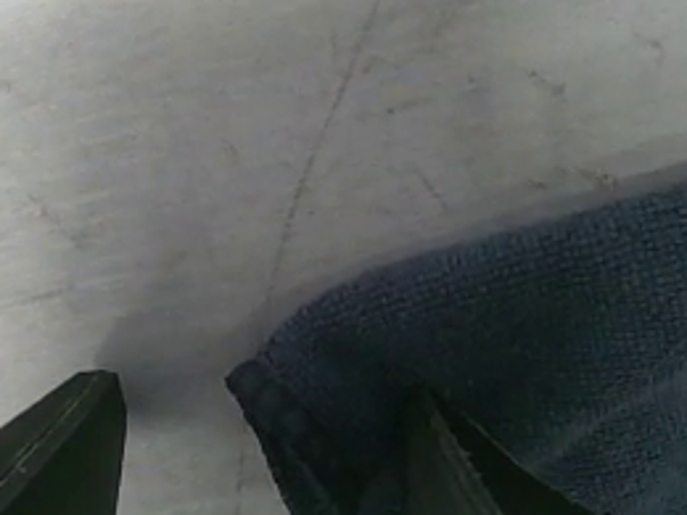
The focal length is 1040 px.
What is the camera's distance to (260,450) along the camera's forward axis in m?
0.156

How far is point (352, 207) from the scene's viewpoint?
14.0 cm

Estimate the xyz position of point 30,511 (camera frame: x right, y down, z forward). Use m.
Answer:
(-0.031, 0.025, 0.101)

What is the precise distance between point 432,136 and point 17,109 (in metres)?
0.054

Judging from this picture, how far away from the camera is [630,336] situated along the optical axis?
0.145m

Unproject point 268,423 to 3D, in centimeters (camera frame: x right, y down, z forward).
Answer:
(-1.1, 2.4, 14.9)

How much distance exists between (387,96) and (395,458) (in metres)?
0.054

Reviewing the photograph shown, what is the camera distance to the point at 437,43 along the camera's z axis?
13.1cm

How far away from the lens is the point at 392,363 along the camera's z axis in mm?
148

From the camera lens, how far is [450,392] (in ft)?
0.491

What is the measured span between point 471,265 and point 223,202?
3.5 centimetres

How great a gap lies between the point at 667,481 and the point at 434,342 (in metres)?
0.044

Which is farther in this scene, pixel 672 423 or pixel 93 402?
pixel 672 423

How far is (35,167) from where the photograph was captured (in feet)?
0.448

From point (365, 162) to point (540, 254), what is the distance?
27mm

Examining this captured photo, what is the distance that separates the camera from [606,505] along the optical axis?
159 millimetres

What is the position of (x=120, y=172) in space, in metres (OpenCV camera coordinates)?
(-0.030, -0.011, 0.137)

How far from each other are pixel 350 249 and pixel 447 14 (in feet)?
0.110

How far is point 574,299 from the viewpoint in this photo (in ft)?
0.471
